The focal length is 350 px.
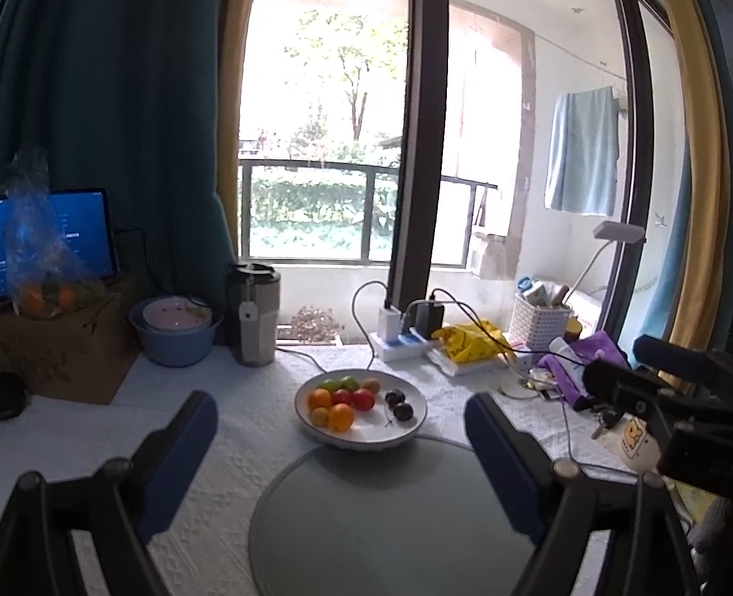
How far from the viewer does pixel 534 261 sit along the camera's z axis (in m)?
2.22

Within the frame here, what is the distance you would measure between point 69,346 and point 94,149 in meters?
0.34

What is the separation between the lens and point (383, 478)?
353mm

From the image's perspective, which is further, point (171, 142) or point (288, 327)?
point (288, 327)

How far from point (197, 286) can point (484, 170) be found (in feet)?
6.81

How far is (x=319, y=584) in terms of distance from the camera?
217mm

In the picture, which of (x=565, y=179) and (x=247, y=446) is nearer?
(x=247, y=446)

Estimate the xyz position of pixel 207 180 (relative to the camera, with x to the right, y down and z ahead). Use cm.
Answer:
(-22.4, -17.0, 43.5)

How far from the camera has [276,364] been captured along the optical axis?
0.57 meters

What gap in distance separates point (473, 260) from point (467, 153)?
2.428ft

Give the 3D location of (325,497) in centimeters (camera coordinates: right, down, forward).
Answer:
(-3.9, 21.0, 31.8)

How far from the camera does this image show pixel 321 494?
32.0 cm

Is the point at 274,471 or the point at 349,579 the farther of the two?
the point at 274,471

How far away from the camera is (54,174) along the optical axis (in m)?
0.37

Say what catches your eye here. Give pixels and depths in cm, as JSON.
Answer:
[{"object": "round grey-green mat", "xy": [385, 538], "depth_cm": 27.4}]

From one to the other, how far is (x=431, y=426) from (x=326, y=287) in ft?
5.38

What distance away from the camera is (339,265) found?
2.06 m

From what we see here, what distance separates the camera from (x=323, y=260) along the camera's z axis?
6.830 ft
